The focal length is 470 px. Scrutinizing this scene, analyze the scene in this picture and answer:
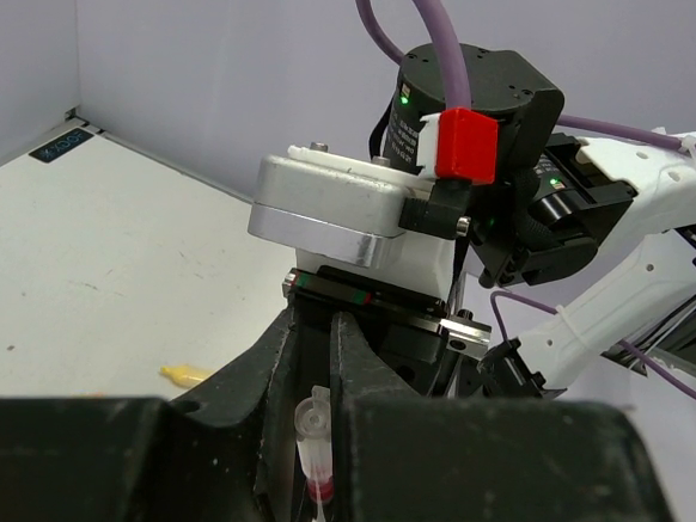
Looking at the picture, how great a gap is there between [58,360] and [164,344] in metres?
0.110

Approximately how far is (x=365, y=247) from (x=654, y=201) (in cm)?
24.1

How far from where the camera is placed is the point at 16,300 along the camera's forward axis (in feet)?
1.699

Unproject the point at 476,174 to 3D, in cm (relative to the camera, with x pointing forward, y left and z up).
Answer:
(13.0, -3.5, 2.3)

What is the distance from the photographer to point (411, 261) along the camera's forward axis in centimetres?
15.7

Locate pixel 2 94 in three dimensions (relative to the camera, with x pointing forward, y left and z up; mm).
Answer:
(650, 489, 236)

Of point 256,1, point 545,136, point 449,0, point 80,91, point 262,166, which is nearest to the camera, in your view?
point 262,166

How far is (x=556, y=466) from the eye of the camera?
31mm

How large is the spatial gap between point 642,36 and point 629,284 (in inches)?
12.57

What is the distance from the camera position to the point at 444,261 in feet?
0.526

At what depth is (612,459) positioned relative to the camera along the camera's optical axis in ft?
0.105

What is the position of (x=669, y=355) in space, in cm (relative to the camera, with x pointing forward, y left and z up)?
(87.7, -59.7, -17.6)

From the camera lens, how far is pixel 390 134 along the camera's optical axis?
0.679 feet

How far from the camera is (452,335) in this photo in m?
0.170

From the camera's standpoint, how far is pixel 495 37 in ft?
1.962

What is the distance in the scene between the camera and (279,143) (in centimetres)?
76.5

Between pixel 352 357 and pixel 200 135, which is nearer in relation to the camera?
pixel 352 357

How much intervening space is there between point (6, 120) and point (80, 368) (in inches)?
16.86

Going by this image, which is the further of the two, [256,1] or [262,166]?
[256,1]

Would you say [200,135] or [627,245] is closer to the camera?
[627,245]

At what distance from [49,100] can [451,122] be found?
826 millimetres

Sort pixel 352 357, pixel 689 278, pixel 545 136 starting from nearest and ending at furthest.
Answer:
pixel 352 357 → pixel 545 136 → pixel 689 278

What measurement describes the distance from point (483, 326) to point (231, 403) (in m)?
0.122
